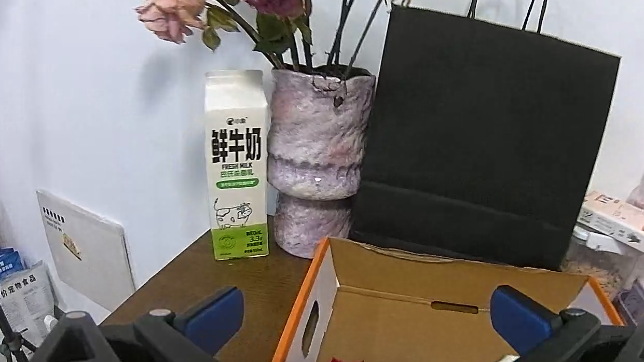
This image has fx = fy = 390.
Edge to edge, the milk carton at <235, 99> spans 7.1 cm.
The direct distance between the black paper bag at <489, 118> and the milk carton at <235, 99> works out to 28.1 cm.
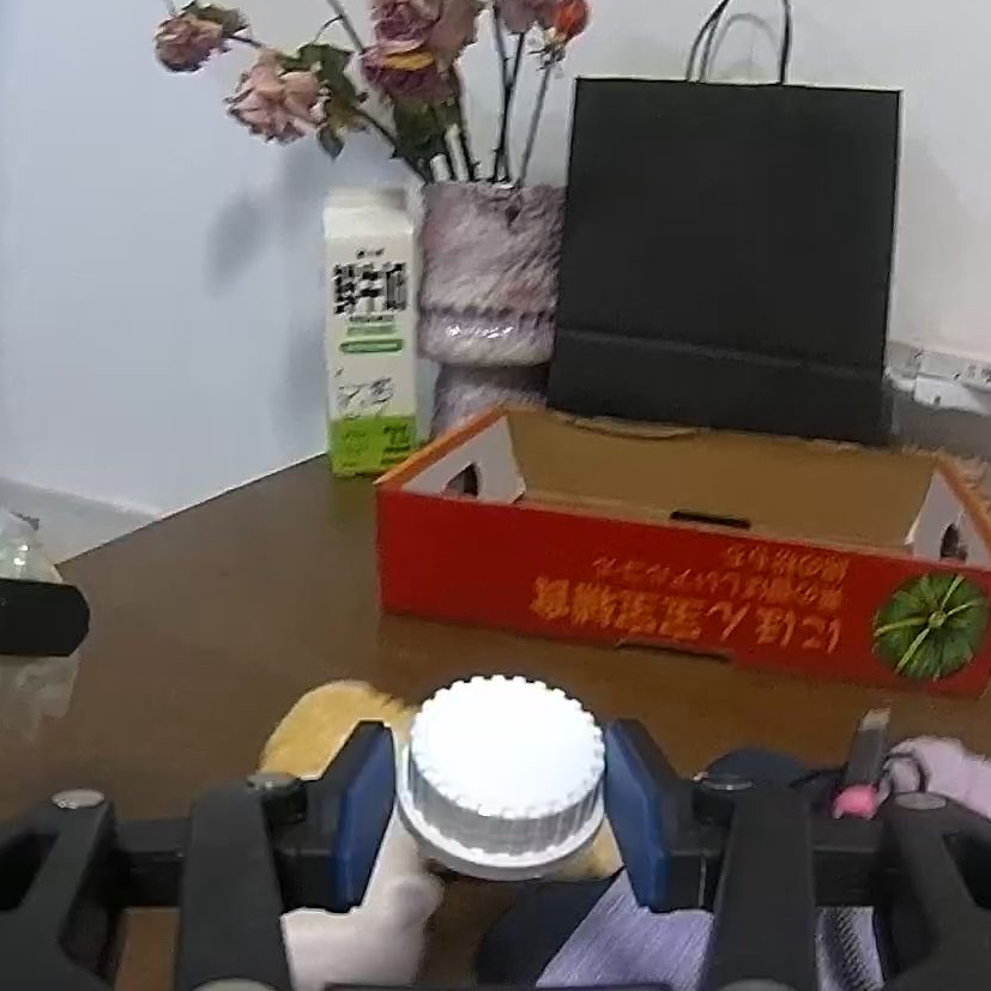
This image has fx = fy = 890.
The direct distance between the milk carton at <367, 222> and the white ribbed bottle cap at <500, 768> works out to 63.4 cm.
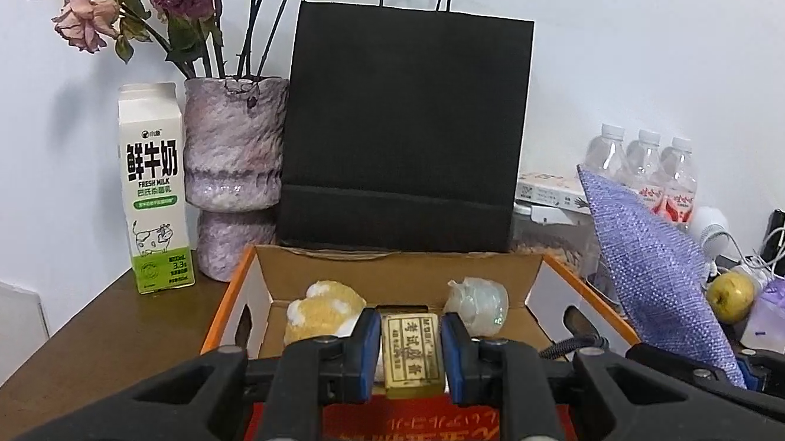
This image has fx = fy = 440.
The direct distance between the small gold bar at <412, 356> and the black paper bag at <402, 137> works out to 35.9 cm.
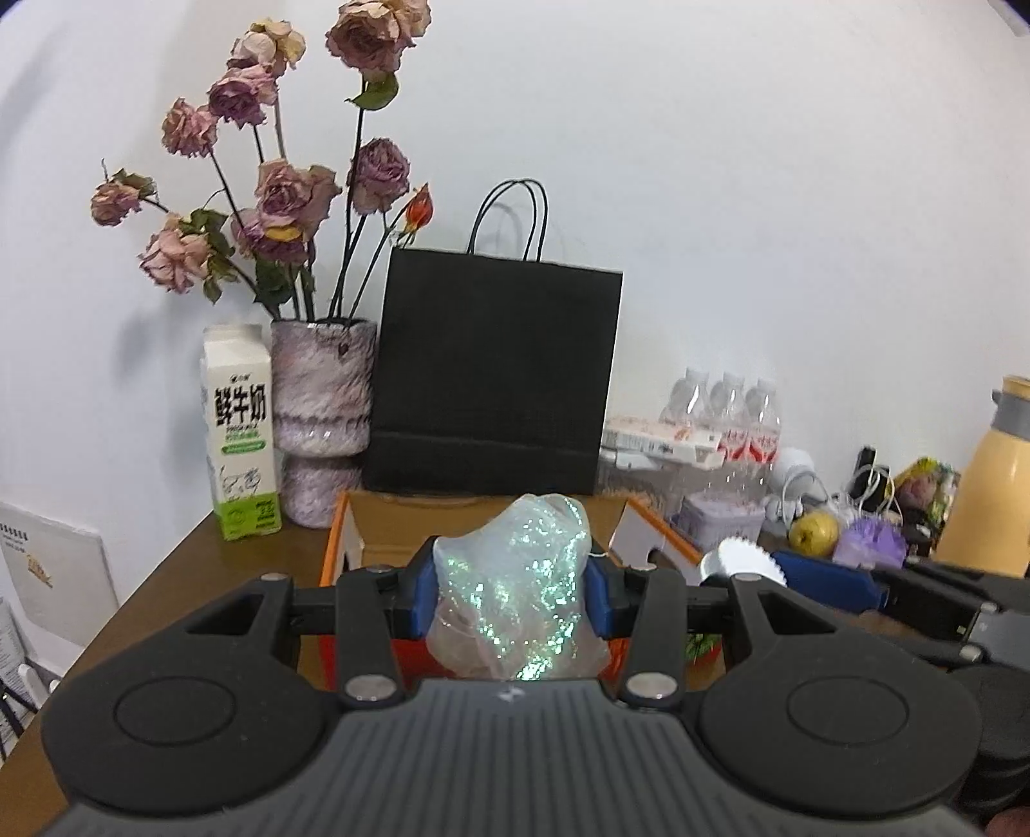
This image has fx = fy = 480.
The direct distance between the orange-edged cardboard box at <373, 527> and the iridescent plastic bag at <509, 617> works out to 41.3 cm.
